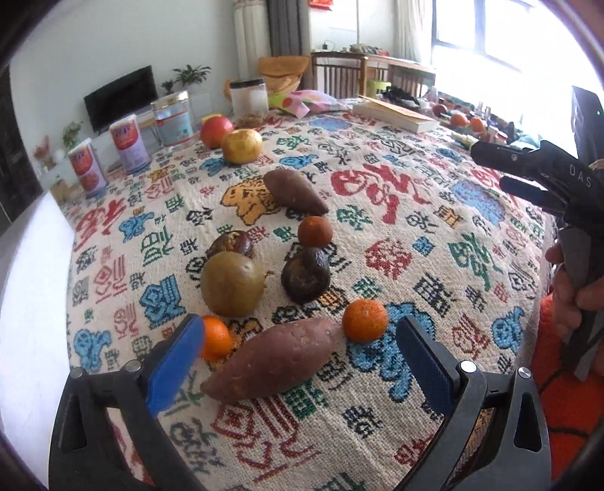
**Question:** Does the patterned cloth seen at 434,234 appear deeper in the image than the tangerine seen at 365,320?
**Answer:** yes

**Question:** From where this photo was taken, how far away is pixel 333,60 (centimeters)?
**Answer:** 176.3

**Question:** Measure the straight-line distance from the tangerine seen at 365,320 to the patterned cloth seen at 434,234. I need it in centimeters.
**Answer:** 14.8

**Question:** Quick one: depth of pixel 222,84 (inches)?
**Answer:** 87.3

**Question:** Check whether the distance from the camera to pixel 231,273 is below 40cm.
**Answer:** yes

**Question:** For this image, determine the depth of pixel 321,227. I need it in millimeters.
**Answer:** 205

